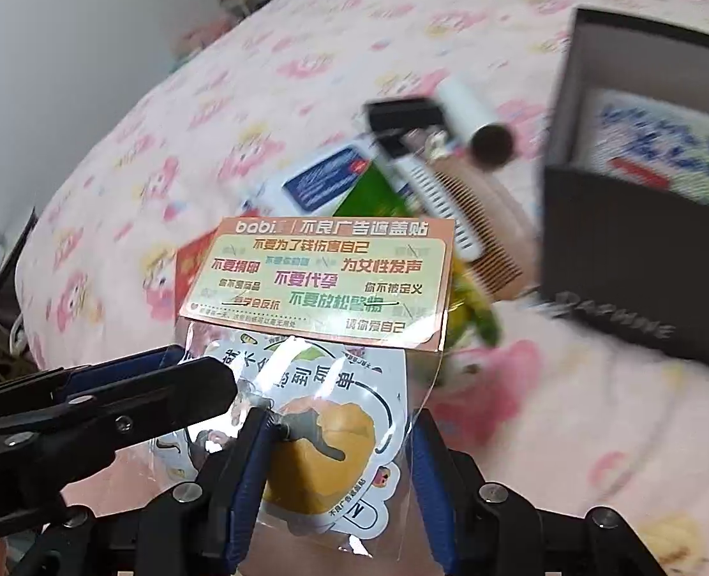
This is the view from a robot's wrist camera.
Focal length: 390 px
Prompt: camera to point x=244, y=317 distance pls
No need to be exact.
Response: 5 in

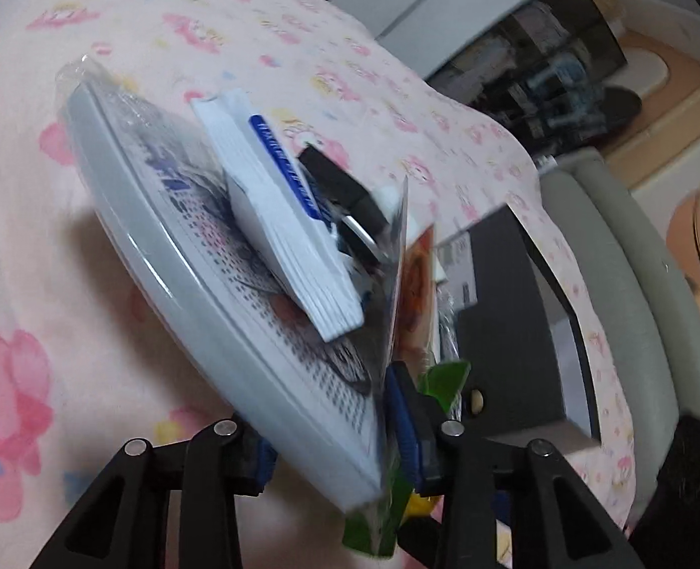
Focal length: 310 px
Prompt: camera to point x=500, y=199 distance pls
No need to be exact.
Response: 31 in

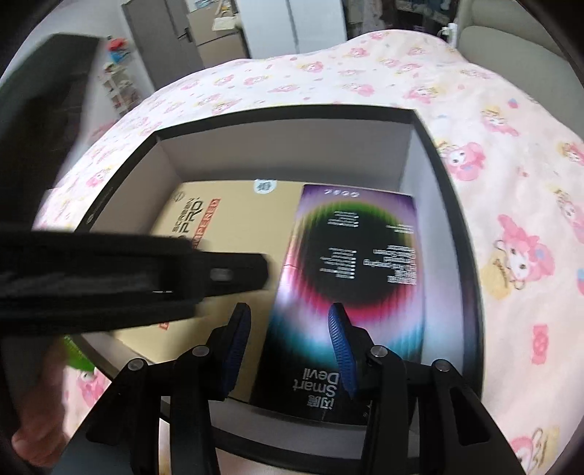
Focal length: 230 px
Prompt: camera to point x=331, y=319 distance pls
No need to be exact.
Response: 4 in

